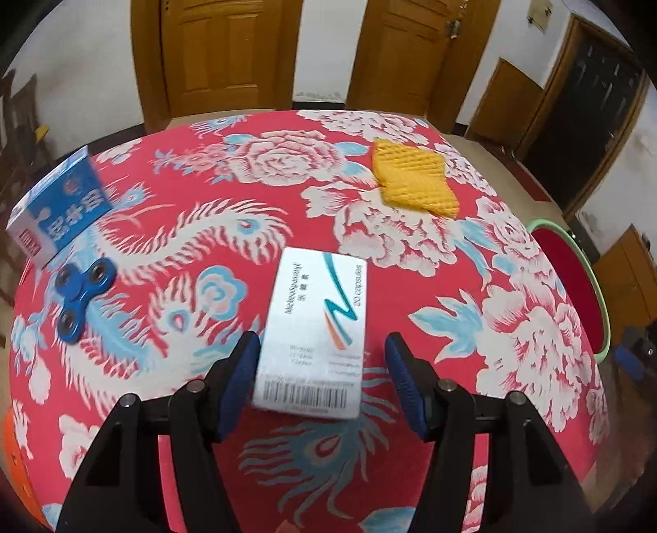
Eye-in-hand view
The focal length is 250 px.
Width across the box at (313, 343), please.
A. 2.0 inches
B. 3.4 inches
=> A
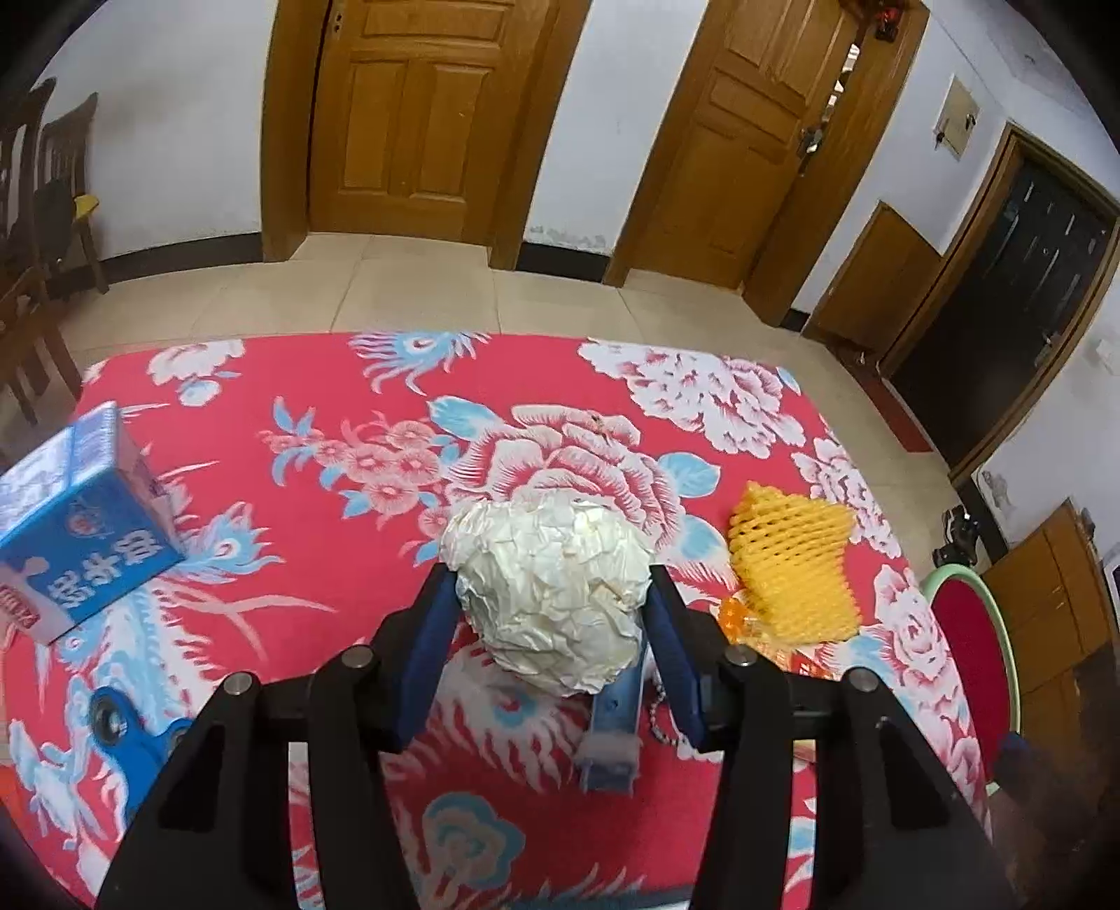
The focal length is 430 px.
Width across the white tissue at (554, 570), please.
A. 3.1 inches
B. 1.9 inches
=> B
